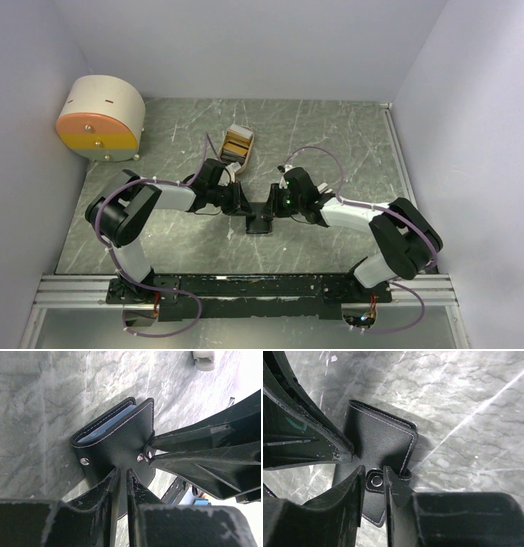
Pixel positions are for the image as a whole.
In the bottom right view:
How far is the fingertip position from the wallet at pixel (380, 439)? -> 1 in
